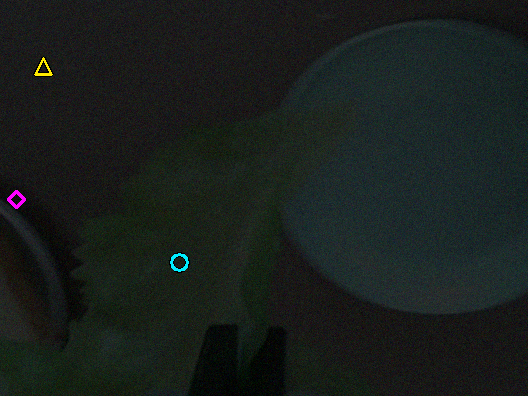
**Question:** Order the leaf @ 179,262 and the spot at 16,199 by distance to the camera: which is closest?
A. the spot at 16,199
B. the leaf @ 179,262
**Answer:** B. the leaf @ 179,262

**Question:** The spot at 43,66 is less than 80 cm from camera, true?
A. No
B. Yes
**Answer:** B. Yes

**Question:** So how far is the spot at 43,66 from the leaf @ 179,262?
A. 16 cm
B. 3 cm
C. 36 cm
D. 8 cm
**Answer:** C. 36 cm

